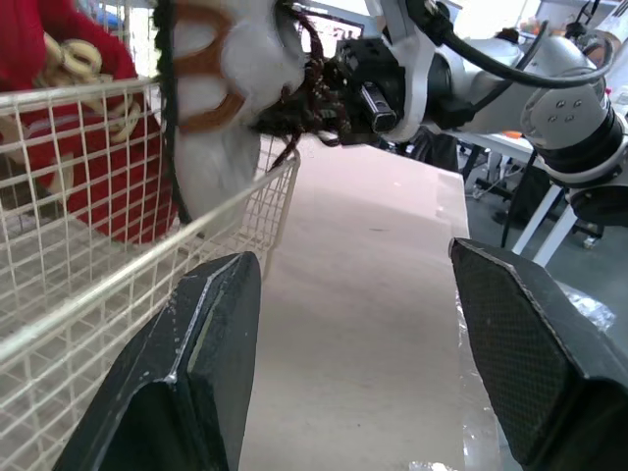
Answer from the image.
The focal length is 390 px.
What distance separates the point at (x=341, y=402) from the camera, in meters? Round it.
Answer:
0.23 meters
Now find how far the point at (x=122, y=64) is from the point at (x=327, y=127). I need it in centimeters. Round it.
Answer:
13 centimeters
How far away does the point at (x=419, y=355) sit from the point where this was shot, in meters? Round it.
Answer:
0.28 meters
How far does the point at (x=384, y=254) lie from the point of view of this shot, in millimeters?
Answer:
386 millimeters
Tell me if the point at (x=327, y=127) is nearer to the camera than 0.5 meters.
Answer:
yep
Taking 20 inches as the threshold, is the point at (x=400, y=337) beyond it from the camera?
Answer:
nope
